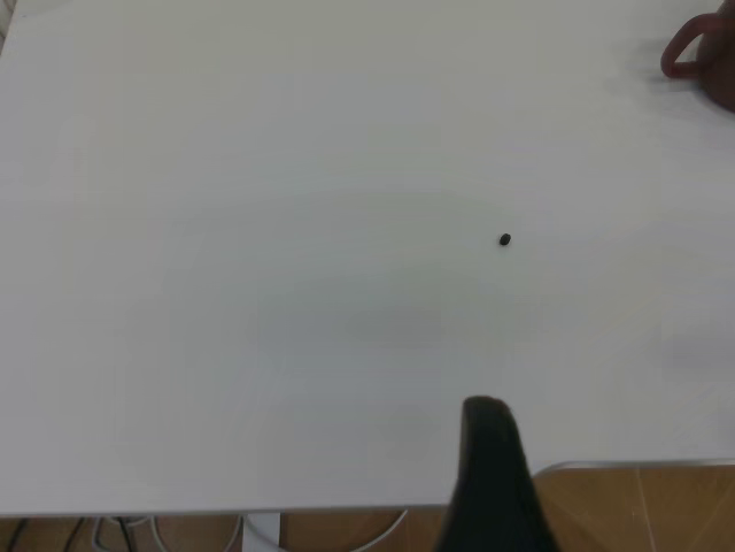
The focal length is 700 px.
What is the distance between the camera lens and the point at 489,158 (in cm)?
56.0

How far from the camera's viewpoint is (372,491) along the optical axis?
1.489 feet

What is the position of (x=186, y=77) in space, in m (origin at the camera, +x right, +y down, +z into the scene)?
(-0.160, -0.176, 0.602)

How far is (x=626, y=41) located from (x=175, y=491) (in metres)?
0.506

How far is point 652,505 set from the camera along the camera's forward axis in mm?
1087

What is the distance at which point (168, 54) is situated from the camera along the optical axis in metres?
0.613

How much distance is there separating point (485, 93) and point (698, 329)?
0.820ft

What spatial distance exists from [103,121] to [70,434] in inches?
10.22

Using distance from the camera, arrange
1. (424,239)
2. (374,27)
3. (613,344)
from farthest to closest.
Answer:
1. (374,27)
2. (424,239)
3. (613,344)

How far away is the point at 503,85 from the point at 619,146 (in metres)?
0.107

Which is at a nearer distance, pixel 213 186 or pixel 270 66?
pixel 213 186

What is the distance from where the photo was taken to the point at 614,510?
3.560 ft

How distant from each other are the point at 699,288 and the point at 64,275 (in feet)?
1.518

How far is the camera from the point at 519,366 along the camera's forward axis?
1.598ft

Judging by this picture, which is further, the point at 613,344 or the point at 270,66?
the point at 270,66

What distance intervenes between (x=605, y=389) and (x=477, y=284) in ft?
0.372

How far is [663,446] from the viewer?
1.515ft

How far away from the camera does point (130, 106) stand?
1.937 feet

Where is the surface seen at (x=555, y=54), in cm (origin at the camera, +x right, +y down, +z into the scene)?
(15.3, -19.5, 60.2)

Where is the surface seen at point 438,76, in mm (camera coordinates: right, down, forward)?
(53, -176, 596)

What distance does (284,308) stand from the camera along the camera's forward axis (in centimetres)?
51.0

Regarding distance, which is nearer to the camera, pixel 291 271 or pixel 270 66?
pixel 291 271

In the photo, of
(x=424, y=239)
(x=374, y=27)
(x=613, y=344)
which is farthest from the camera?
(x=374, y=27)
